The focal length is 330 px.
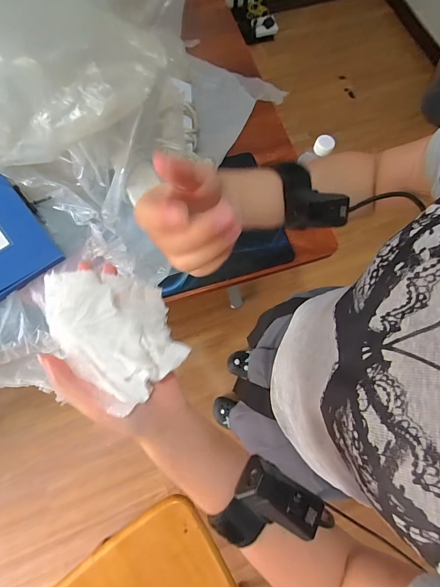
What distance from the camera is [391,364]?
22.6 cm

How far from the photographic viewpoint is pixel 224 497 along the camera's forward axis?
11.17 inches

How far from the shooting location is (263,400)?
43.5 cm

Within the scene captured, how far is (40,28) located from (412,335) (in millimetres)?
707

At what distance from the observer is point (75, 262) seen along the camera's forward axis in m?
0.711

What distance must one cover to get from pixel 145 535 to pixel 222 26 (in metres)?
1.503

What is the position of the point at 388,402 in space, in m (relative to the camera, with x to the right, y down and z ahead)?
(0.111, 0.072, 0.219)

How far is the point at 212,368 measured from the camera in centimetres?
142.2

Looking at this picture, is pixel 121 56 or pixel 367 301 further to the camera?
pixel 121 56

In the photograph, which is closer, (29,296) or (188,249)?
(188,249)

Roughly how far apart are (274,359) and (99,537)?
1.205m

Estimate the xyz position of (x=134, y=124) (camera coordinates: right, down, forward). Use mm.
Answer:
(-182, -358, 704)

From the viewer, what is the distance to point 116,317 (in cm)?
28.0

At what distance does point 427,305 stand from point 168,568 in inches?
37.72

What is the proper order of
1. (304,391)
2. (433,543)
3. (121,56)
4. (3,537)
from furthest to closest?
(3,537), (121,56), (304,391), (433,543)

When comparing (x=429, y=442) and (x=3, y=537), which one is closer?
(x=429, y=442)

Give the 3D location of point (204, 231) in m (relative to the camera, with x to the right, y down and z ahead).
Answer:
(-0.010, -0.039, 0.209)

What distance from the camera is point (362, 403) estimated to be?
239 millimetres

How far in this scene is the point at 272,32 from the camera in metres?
2.132

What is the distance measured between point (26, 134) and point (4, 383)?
1.721 feet

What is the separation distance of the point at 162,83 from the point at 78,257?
0.411m

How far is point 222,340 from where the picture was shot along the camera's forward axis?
4.732 feet

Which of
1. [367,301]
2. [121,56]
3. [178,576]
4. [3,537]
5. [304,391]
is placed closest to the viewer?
[367,301]
